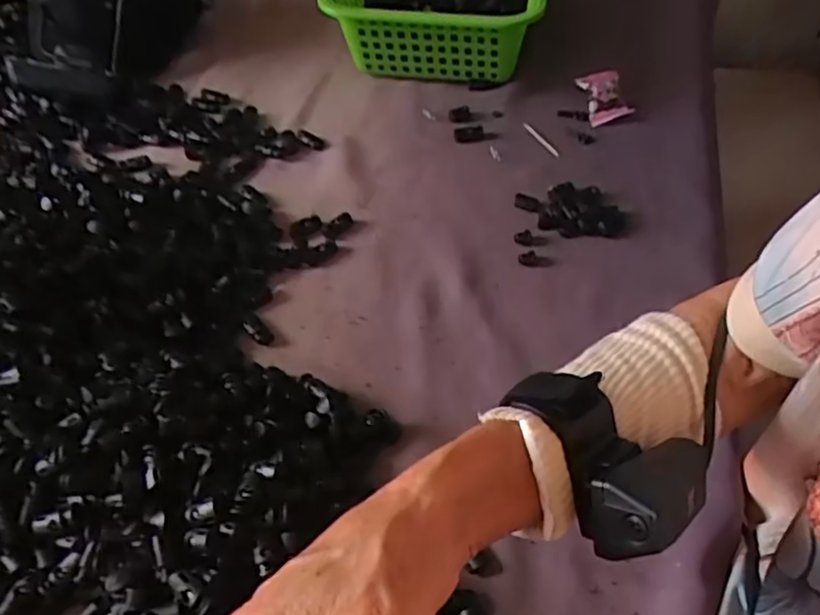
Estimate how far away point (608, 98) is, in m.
0.638
